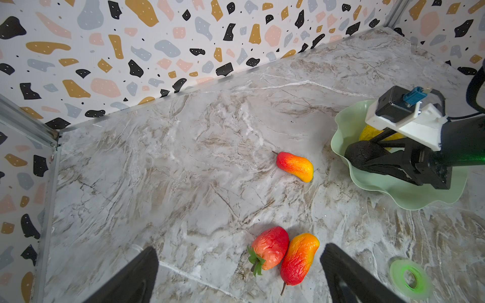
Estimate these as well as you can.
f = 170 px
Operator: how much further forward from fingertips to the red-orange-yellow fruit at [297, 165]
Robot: Roughly 23.7 cm.
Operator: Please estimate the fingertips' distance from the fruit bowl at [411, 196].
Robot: The fruit bowl at [411, 196] is 38.1 cm away.
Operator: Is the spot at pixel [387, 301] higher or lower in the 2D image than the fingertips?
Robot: In the 2D image, the spot at pixel [387, 301] appears lower than the fingertips.
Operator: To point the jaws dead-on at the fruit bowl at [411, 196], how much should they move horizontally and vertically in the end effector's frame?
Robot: To line the gripper up with the fruit bowl at [411, 196] in its own frame, it should move 31.8 cm to the right and 10.8 cm down.
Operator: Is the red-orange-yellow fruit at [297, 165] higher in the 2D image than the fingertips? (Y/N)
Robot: Y.
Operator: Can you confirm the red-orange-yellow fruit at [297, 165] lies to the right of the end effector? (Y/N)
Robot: Y
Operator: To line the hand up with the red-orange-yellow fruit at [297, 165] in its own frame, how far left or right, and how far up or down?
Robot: It's 12.0 cm to the right and 7.9 cm down in the gripper's frame.
